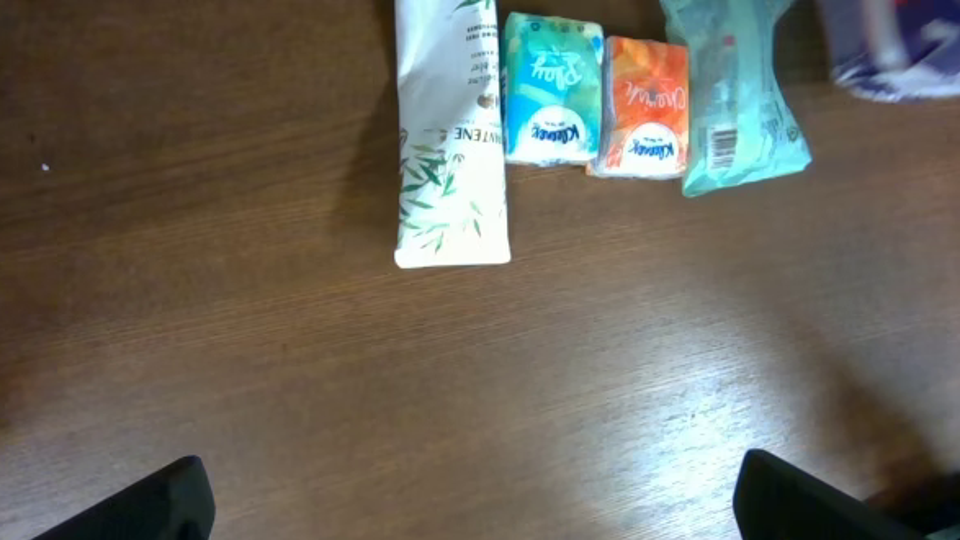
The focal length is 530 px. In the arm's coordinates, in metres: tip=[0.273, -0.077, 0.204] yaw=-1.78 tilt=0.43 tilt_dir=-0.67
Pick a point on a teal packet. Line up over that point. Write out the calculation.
Teal packet: pixel (746, 136)
Going straight down, the gripper lands at: (399, 326)
Error right in the image ≈ 0.197 m
Error up in the image ≈ 0.112 m
Image right, in the arm's axes = (cos(yaw), sin(yaw)) = (cos(-1.78), sin(-1.78)) = (-0.208, -0.978)
Image up, in the arm's axes = (-sin(yaw), cos(yaw)) = (0.978, -0.208)
Move = error right × image right + error up × image up = 0.197 × (-0.208, -0.978) + 0.112 × (0.978, -0.208) = (0.069, -0.216) m
New position = tip + move = (0.273, -0.077) + (0.069, -0.216) = (0.342, -0.293) m
Distance to move = √(0.069² + (-0.216)²) = 0.227 m
Lined up before the move (within 0.02 m)? 0.227 ≥ 0.02, so no
